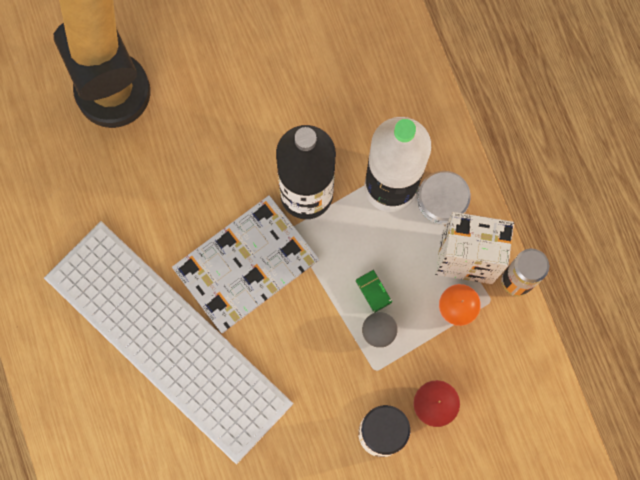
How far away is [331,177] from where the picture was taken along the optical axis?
5.676ft

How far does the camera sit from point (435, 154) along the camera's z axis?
1.926 metres

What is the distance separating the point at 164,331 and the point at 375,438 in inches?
15.16

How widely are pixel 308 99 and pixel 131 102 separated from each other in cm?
29.6

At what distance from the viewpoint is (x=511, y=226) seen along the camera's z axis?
1.736 metres

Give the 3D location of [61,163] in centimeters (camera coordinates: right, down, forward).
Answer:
(-43.1, -12.8, 191.9)

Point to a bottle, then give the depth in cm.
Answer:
(396,163), 166.1 cm

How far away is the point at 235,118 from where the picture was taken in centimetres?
193.8

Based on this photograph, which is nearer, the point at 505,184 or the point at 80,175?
the point at 80,175

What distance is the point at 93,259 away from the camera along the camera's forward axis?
6.126ft

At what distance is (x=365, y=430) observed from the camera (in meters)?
1.720

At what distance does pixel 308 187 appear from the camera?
1.701 m

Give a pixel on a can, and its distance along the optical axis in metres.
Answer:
(525,272), 1.748 metres

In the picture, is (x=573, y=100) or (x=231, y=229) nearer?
(x=231, y=229)

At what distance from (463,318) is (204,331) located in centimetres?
41.3

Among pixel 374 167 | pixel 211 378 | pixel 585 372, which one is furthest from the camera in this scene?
pixel 585 372

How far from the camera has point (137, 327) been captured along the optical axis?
1847 millimetres

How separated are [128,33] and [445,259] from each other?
680 mm

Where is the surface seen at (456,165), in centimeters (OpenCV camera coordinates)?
(22.8, -12.4, 192.3)
